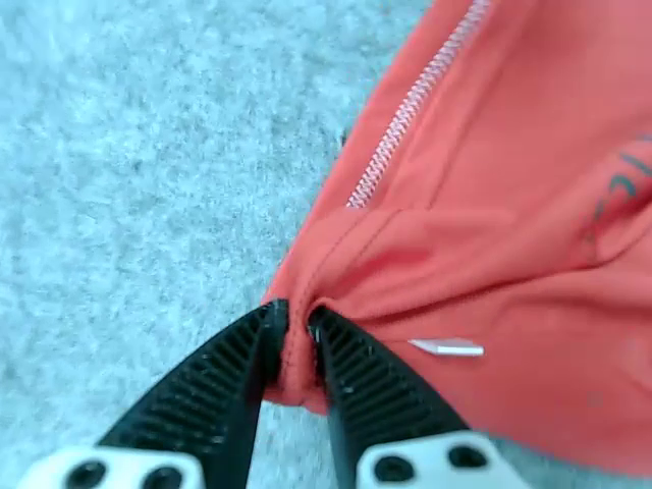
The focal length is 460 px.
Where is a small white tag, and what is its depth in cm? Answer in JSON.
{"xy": [448, 349], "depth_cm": 14.3}
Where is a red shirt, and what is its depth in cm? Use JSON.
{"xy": [489, 204], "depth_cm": 14.8}
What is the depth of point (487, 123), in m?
0.15
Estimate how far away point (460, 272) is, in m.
0.14
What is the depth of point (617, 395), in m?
0.14
